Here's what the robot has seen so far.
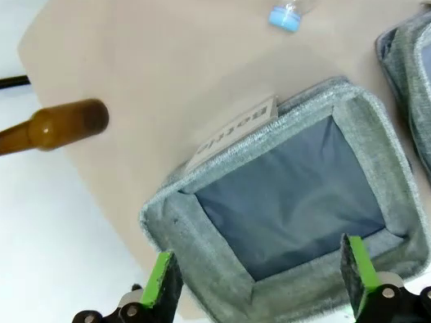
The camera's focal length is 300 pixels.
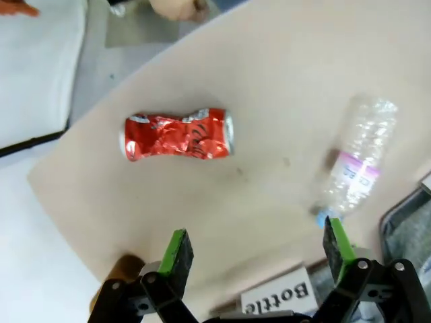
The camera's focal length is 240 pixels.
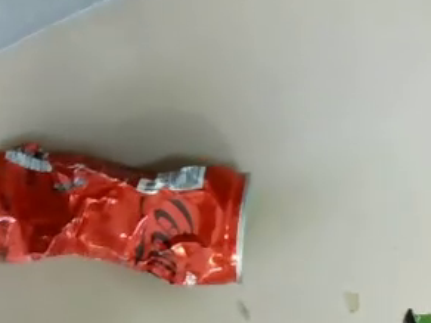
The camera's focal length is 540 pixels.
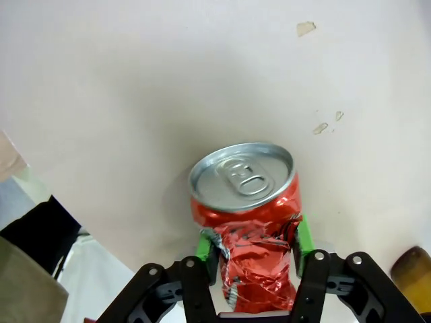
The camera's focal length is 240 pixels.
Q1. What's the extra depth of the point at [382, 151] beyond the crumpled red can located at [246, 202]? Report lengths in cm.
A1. 4.4 cm

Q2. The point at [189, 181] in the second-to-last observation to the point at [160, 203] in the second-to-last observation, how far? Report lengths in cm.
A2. 1.6 cm

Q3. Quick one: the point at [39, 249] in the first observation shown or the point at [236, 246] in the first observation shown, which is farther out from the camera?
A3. The point at [39, 249] in the first observation shown

